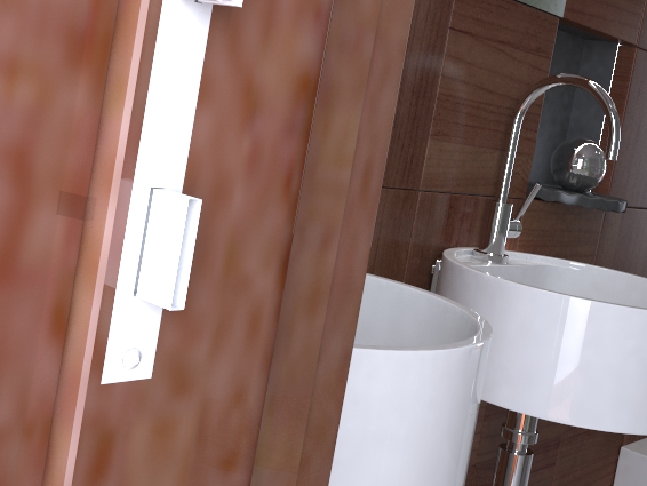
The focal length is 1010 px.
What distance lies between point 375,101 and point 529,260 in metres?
1.39

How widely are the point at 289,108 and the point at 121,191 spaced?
56 millimetres

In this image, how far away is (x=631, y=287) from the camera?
5.41ft

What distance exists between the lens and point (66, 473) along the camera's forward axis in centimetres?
24

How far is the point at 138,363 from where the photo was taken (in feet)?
0.81

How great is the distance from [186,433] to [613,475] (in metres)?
2.19

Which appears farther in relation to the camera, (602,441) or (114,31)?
(602,441)

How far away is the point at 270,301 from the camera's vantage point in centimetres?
28

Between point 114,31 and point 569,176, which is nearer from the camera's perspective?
point 114,31

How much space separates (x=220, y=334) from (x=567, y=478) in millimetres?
1975

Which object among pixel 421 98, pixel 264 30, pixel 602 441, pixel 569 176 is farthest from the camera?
pixel 602 441

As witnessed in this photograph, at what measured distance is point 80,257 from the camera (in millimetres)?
241

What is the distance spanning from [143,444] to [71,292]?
43 millimetres

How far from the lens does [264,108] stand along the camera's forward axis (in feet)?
0.86

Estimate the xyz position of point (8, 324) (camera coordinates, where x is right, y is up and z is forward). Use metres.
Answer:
(-0.07, -0.02, 0.23)

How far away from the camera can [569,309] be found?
1307mm

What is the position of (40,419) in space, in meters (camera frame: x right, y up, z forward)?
(-0.07, -0.04, 0.25)

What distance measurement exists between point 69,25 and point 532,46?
1.51 m

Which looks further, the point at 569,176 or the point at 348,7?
the point at 569,176

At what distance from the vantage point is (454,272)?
4.71ft

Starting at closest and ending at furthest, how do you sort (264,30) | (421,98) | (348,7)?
(264,30), (348,7), (421,98)

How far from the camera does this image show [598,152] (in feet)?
5.91

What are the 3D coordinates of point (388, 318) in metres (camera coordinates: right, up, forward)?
(0.08, -0.09, 1.18)
